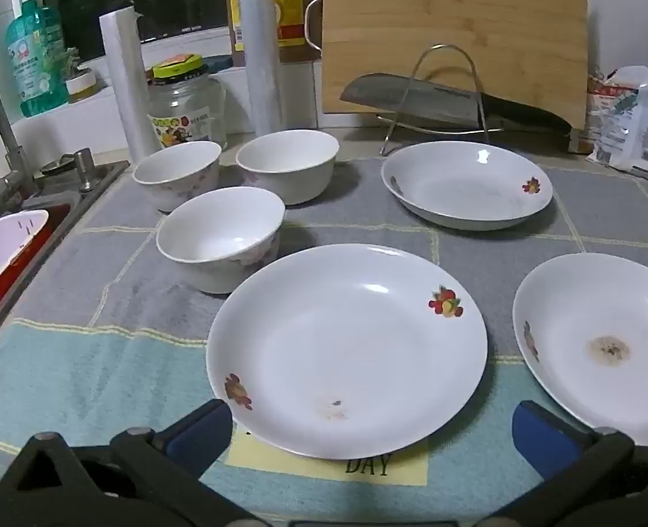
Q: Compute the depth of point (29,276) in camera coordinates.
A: About 41.8 cm.
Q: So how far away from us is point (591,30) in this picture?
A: About 49.1 cm.
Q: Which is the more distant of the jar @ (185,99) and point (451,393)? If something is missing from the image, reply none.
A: The jar @ (185,99).
